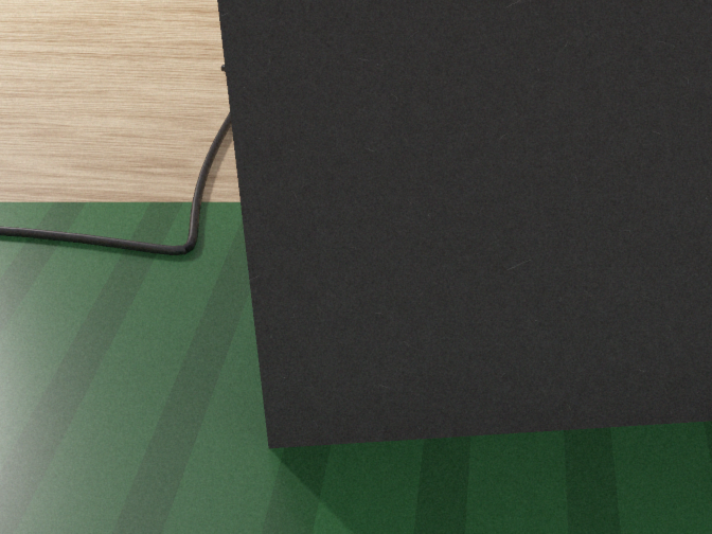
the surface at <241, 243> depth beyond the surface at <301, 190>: 21.4 cm
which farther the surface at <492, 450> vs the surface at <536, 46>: the surface at <492, 450>
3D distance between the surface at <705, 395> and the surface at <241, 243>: 26.8 cm
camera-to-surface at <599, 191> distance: 46.9 cm
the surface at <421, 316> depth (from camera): 49.4 cm
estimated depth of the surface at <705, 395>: 51.5 cm
